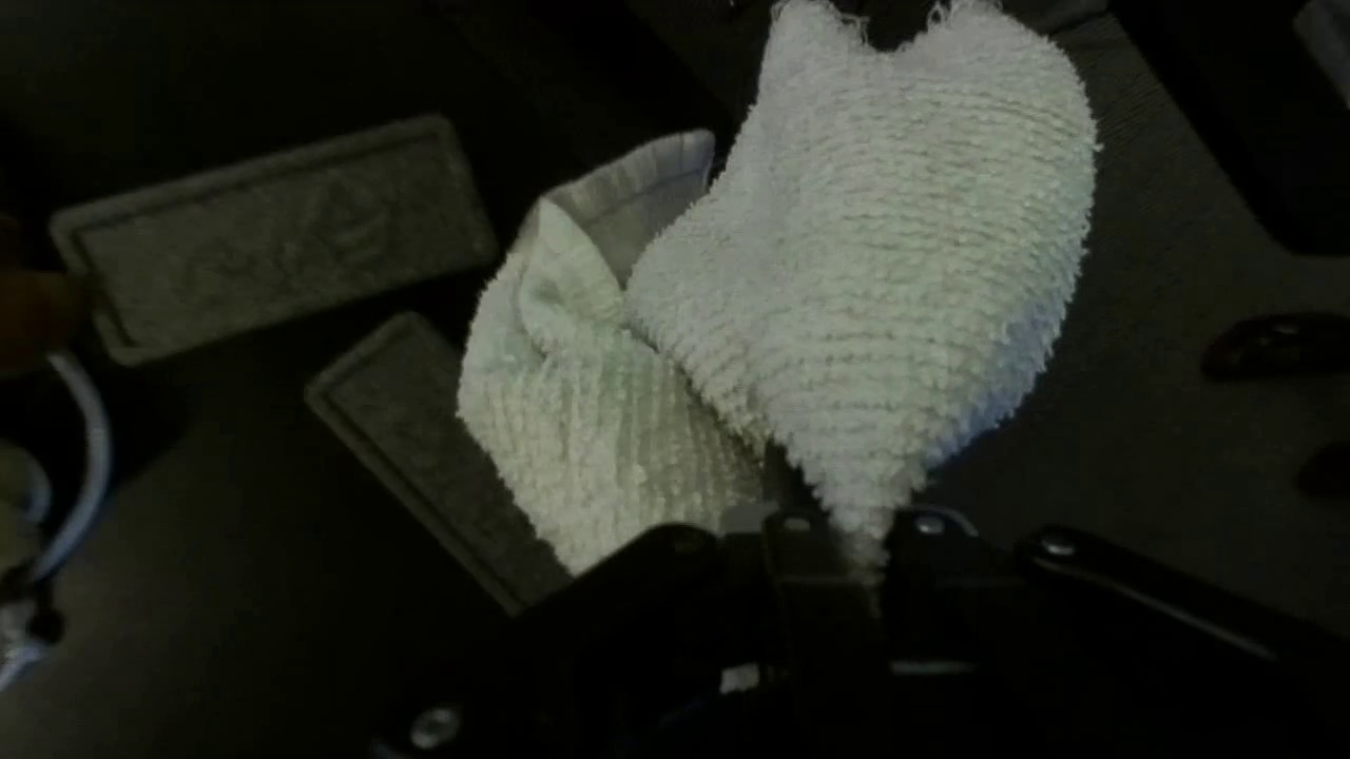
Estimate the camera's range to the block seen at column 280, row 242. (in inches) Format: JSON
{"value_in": 10.6}

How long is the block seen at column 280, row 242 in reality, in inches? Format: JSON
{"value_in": 5.1}

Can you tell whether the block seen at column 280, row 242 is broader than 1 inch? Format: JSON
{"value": true}

